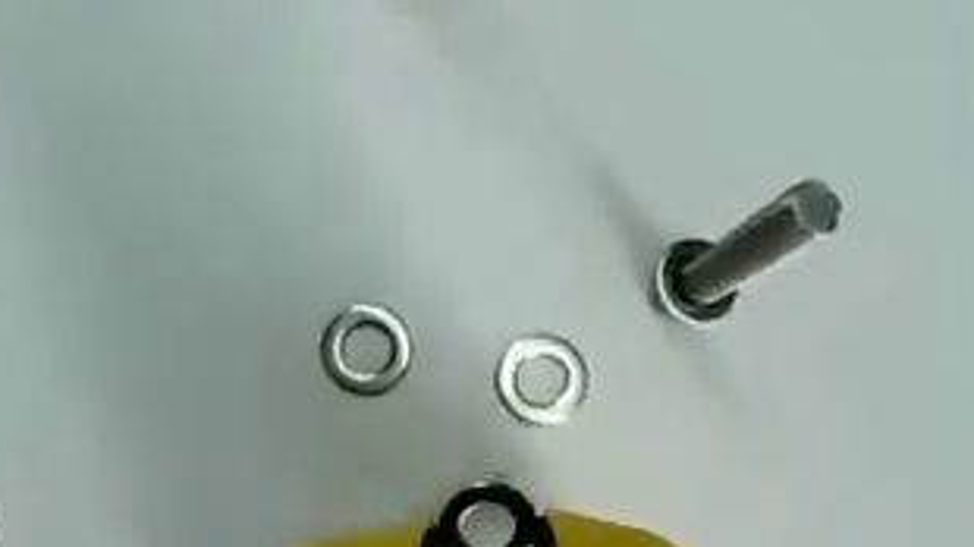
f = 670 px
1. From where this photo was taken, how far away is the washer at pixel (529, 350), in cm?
14.5 cm or so.
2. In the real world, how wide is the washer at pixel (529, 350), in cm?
My estimate is 2.0 cm.
